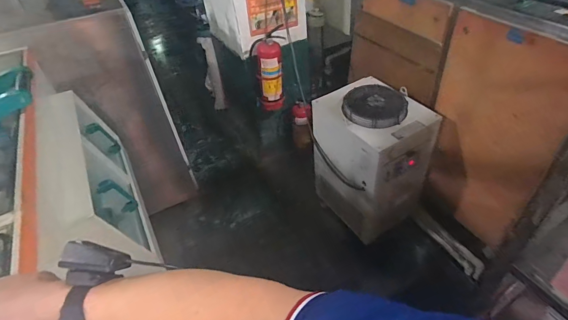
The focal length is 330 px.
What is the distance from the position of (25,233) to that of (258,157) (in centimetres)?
164.0

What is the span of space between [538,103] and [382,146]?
511mm

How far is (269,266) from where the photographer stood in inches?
73.89

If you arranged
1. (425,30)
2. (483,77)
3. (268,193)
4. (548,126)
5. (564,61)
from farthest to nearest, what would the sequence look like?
(268,193), (425,30), (483,77), (548,126), (564,61)

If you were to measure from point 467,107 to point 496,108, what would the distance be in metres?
0.111

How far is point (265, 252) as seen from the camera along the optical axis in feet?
6.194

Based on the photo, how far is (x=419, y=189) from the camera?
5.013 ft

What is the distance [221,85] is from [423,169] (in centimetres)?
143.3

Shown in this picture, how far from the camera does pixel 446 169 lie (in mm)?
1438

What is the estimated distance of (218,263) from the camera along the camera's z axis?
185.6 cm

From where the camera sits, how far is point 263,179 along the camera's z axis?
6.997ft

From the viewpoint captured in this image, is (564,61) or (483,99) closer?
(564,61)

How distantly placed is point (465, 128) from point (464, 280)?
723 millimetres

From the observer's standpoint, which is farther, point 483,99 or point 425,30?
point 425,30

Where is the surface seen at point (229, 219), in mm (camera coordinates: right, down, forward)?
(-307, 337, 1924)

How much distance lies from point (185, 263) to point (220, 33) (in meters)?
1.274

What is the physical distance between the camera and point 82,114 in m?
1.285

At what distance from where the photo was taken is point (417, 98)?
1451 millimetres

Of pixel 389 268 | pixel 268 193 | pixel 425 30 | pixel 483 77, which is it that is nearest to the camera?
pixel 483 77

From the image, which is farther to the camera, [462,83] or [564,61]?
[462,83]

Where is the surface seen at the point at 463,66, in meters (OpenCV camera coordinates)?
(0.667, -0.347, 1.193)

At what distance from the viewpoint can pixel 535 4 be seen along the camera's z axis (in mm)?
975

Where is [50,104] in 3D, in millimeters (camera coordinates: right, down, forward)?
(-739, -176, 1110)
